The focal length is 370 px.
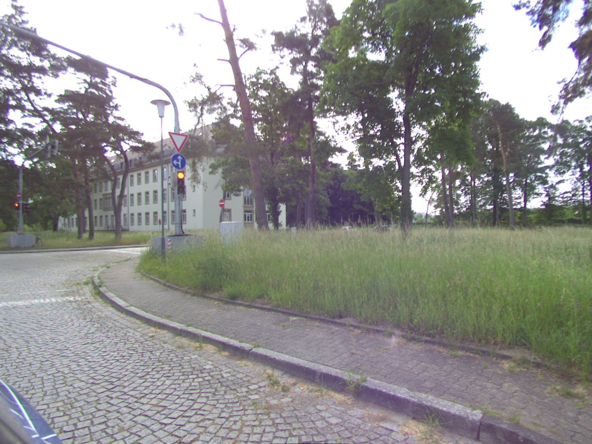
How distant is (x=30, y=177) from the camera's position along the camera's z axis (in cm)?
3442

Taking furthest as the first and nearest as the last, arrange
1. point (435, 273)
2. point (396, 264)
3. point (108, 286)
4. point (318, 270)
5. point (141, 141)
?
point (141, 141), point (108, 286), point (318, 270), point (396, 264), point (435, 273)

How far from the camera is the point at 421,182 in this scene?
22.1 m

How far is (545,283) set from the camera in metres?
4.28

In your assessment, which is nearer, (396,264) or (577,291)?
(577,291)

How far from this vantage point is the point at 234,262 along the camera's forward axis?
9.06 meters

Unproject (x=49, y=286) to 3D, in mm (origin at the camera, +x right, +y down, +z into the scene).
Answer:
(-6777, 1720, 10476)

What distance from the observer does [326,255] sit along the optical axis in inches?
276

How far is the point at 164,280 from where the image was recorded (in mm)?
9622

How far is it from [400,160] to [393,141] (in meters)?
1.17

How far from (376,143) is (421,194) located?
4608 mm

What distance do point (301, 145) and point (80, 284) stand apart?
23482 millimetres

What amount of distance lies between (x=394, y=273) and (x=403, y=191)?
1640 cm

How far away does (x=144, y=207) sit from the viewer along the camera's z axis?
215 ft

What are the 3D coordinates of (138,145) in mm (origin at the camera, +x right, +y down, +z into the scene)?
(-13703, -6483, 32863)

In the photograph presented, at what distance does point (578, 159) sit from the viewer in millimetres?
77325

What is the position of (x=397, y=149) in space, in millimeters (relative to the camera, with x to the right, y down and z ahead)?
(5509, -3813, 19817)

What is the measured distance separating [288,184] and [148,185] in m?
42.1

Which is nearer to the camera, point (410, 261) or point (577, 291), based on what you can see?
point (577, 291)

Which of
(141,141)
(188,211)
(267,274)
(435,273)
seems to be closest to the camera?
(435,273)

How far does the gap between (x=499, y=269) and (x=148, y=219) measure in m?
65.4

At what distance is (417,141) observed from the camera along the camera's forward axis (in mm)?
20845
